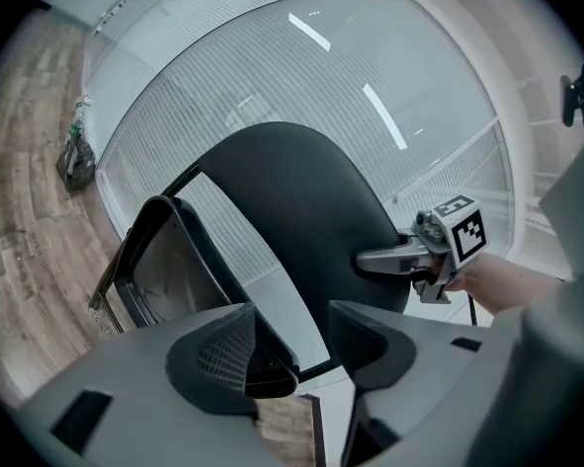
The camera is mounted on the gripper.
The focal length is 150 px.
<question>Give me the range from the camera to point x=391, y=308. (Unit: centimeters)</question>
<answer>20.7 centimeters</answer>
<question>What distance separates point x=212, y=166 from point x=365, y=144 (centimeters)?</question>
<answer>52.2 centimeters</answer>
<question>At which pixel can you see the curved backrest, and how far away, in centimeters? Answer null if you can't see it.</question>
<answer>x=303, y=196, 21.4 centimeters</answer>
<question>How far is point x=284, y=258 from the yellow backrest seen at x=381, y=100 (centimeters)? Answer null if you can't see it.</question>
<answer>null</answer>
